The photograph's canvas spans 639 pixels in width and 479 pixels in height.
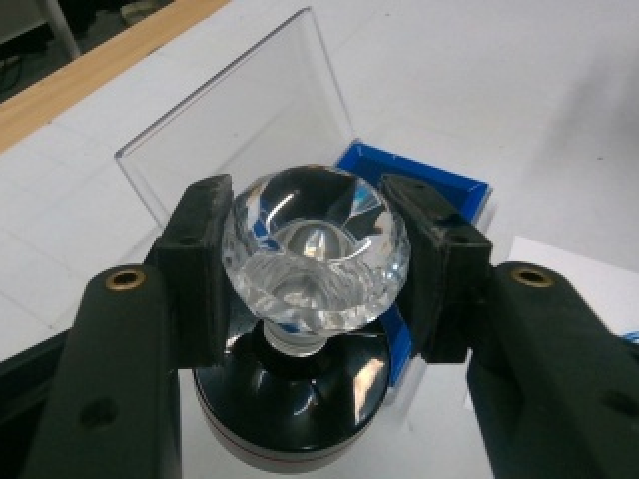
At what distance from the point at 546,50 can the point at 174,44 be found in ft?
1.07

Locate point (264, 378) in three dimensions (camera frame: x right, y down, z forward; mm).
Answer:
(-14, 34, 105)

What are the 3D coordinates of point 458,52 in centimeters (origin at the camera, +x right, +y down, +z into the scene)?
(11.7, -15.8, 37.7)

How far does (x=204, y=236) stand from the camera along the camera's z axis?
0.08 metres

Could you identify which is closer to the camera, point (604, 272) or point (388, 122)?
point (604, 272)

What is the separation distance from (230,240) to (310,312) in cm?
2.3

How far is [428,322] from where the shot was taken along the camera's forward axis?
0.09 metres

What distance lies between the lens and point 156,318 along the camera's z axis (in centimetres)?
6.6

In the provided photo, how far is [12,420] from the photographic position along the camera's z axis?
0.199 feet

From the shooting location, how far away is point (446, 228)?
8.7 centimetres

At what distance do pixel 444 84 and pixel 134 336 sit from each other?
1.104 ft

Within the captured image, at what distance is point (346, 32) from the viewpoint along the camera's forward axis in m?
0.41

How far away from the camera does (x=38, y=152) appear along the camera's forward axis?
0.30 metres

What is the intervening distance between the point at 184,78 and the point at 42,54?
168.2cm

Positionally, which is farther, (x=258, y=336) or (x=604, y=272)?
(x=604, y=272)

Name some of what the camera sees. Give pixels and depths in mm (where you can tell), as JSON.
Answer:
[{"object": "stamp", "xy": [314, 248], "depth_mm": 90}, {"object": "upright clear lid", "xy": [250, 110]}]

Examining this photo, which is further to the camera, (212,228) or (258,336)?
(258,336)

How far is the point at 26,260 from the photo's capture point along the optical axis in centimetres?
23.6
